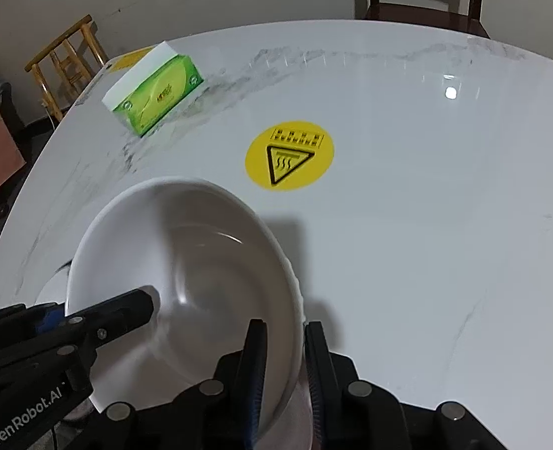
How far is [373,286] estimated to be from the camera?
0.798 feet

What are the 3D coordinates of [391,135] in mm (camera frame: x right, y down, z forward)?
(124, -99, 307)

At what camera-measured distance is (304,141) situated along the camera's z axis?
0.33 m

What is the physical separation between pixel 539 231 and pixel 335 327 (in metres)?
0.23

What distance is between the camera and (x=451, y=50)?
0.36 metres

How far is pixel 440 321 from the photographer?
21.5 cm

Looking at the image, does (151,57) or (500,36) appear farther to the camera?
(500,36)

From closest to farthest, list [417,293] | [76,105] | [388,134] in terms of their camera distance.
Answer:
[417,293]
[388,134]
[76,105]

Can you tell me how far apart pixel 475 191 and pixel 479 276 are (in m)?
0.09

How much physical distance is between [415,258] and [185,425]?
23.4cm

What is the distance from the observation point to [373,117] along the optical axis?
0.33 meters

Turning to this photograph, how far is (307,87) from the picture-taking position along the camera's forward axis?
37.4cm

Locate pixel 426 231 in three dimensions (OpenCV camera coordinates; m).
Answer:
(0.134, 0.004, 0.251)

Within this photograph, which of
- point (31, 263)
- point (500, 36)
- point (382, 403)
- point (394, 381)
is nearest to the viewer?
point (382, 403)

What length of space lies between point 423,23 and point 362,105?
61.2 centimetres

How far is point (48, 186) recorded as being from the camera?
460mm

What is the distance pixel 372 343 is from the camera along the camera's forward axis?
222 millimetres

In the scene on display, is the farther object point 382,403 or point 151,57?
point 151,57

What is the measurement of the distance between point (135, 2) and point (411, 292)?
141.9 cm

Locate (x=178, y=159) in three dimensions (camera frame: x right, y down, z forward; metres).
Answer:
(-0.126, -0.085, 0.373)

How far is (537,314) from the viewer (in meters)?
0.19

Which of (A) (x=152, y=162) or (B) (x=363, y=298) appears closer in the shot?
(B) (x=363, y=298)

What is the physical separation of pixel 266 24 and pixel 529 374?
0.65 m
